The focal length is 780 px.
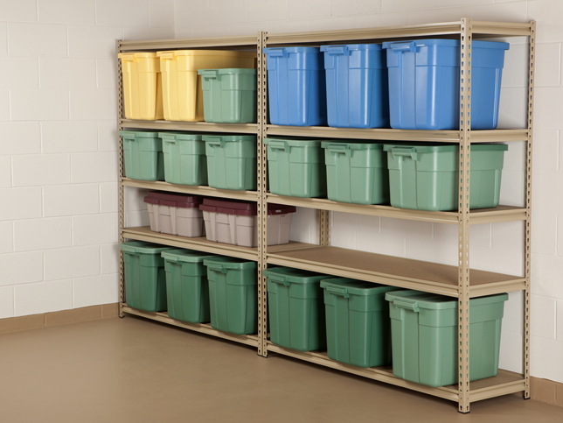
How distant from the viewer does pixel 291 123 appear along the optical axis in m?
5.23

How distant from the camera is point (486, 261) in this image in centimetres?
500

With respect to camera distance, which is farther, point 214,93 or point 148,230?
point 148,230

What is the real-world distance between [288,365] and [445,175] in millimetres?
1886

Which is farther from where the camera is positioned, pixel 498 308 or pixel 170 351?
pixel 170 351

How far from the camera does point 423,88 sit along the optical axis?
435cm

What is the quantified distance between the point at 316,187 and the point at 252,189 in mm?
689

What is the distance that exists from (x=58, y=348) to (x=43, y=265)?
912 mm

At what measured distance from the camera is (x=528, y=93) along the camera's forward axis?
466cm

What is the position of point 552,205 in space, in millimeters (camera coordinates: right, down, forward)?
(1612, -36, 4624)

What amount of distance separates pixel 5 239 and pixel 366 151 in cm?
327

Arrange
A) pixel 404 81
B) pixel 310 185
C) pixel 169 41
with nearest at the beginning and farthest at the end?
pixel 404 81 < pixel 310 185 < pixel 169 41

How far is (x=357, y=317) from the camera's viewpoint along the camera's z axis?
4969 mm

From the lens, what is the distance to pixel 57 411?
181 inches

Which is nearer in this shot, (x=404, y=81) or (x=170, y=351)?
(x=404, y=81)

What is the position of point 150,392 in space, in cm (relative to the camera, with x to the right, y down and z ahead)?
(-82, 114, 491)

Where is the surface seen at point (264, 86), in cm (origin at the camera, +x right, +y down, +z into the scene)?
(-12, -89, 552)

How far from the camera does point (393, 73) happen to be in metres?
4.52

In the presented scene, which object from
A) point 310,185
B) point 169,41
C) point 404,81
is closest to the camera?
point 404,81

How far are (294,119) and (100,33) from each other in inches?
97.0

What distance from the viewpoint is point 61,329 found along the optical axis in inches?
258

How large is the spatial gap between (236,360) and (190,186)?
1.44 metres

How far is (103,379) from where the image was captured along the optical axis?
5.19 metres
